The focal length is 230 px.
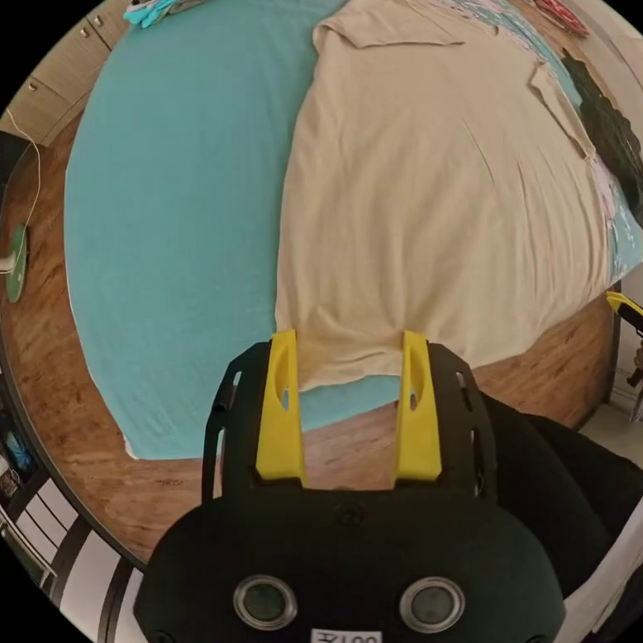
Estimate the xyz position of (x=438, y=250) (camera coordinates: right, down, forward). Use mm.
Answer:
(111, -71, 201)

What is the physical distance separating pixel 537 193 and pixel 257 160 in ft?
1.14

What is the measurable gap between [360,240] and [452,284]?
10.0 centimetres

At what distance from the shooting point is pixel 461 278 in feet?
0.67

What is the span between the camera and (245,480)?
0.06 m

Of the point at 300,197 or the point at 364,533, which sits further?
the point at 300,197

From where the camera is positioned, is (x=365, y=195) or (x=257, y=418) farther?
(x=365, y=195)

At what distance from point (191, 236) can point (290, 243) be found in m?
0.10

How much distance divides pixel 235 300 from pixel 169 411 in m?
0.15

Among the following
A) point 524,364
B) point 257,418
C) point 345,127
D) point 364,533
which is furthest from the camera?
point 524,364

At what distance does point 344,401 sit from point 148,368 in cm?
21.2

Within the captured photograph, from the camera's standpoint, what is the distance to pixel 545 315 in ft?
0.71

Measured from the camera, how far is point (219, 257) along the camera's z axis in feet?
0.66

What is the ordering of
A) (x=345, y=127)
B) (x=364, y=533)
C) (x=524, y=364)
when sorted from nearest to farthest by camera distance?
(x=364, y=533) → (x=345, y=127) → (x=524, y=364)

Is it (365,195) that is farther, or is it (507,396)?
(507,396)

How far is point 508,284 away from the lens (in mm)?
209

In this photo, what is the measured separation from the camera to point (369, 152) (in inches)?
7.22

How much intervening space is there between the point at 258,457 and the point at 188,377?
0.19 metres

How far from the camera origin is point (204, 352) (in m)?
0.21

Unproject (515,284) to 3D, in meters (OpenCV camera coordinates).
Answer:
(0.223, -0.047, 0.209)

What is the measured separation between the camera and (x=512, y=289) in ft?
0.69

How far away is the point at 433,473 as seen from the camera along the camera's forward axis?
2.15 inches

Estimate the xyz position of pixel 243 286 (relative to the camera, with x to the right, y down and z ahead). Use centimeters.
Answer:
(-7.1, -3.2, 20.5)
